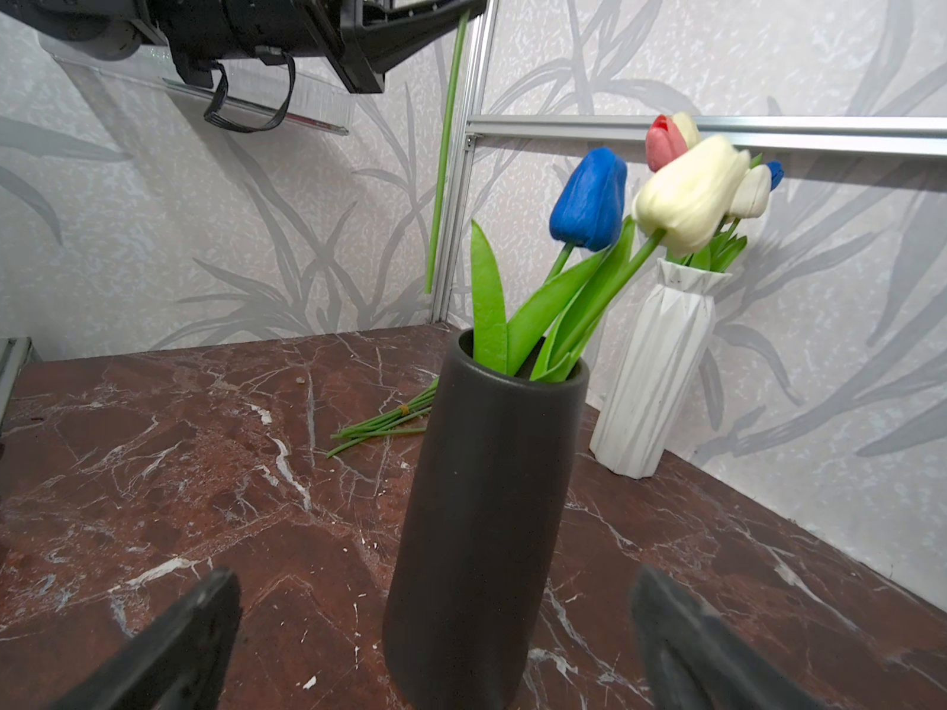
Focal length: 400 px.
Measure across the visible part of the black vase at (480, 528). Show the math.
Actual span ≈ 8.1 cm
Opposite edges: (406, 511), (554, 546)
Span in the image = sqrt((554 - 406)^2 + (546 - 511)^2) = 152 px
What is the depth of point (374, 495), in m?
0.402
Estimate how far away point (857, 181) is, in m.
0.430
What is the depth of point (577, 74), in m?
0.661
